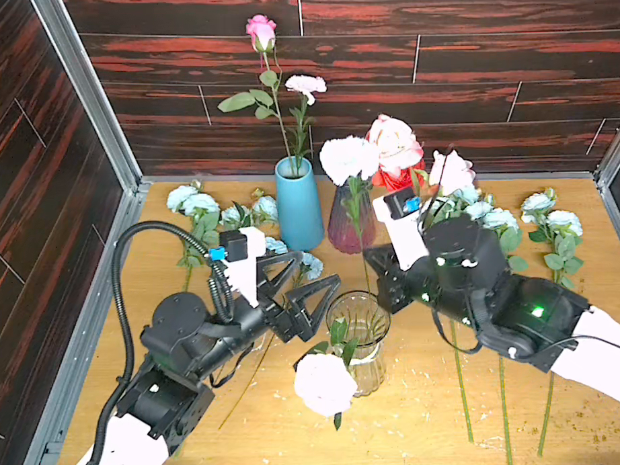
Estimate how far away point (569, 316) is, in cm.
47.9
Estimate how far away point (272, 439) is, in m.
0.845
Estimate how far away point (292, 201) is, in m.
0.974
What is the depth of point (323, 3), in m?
0.901
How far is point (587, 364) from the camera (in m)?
0.454
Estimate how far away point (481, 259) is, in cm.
46.6
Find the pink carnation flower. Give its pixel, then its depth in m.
(310, 85), 0.892 m
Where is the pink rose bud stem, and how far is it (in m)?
(261, 29), 0.860 m
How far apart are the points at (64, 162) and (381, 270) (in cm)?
73.2
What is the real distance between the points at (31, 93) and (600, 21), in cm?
105.7
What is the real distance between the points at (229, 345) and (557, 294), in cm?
37.0
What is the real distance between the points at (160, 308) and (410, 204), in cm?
29.7
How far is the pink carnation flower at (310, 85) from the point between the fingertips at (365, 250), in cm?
36.7
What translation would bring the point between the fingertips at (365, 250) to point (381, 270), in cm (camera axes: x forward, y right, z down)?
-10.6, 1.4, 1.8
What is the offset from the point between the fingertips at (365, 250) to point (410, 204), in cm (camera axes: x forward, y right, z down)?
-12.3, 4.6, -5.8
